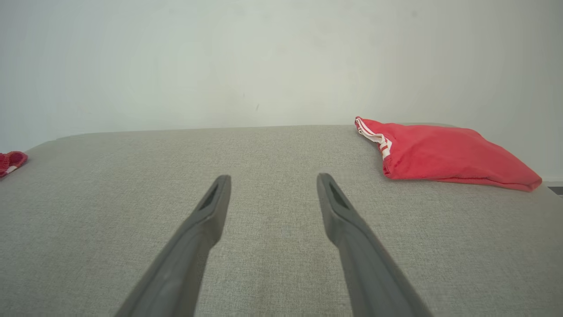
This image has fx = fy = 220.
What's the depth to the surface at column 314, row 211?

256 mm

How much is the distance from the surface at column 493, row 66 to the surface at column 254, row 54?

606 mm

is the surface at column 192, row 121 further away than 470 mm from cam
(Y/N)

Y

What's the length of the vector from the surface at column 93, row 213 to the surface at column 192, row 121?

455 mm

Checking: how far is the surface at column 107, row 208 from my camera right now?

280 mm

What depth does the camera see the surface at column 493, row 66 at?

513 mm

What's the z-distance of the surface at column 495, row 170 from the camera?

279 mm

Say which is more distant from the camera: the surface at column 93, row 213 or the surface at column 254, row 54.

The surface at column 254, row 54

